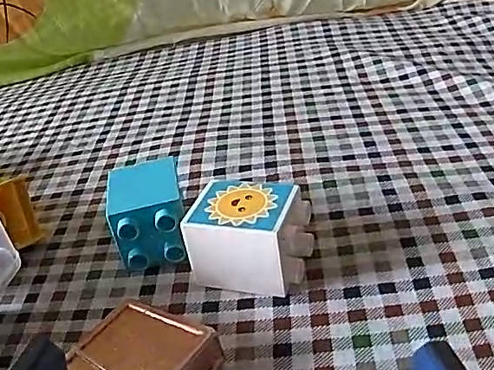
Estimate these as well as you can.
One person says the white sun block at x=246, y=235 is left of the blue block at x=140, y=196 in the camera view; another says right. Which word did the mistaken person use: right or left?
left
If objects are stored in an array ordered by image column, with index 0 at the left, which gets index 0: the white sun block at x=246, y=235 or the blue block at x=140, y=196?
the blue block
